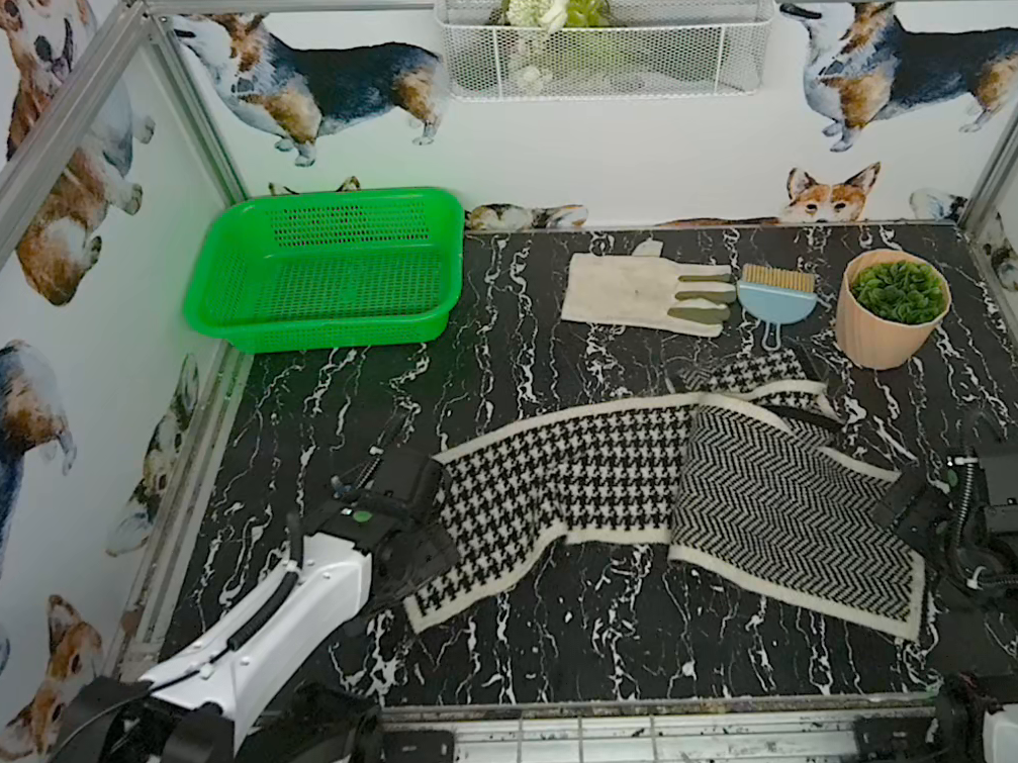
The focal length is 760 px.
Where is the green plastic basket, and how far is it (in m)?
(269, 271), 1.185 m
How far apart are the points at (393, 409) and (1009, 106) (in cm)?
99.0
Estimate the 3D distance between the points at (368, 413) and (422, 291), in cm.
21.9
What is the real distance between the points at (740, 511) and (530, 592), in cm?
26.3
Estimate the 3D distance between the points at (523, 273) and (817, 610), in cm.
62.9
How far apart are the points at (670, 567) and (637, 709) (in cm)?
15.2
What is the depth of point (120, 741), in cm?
43.9
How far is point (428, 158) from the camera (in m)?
1.155
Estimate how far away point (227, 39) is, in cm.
100.7
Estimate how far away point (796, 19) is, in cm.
100.7
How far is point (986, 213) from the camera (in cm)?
123.8
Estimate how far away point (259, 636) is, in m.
0.495
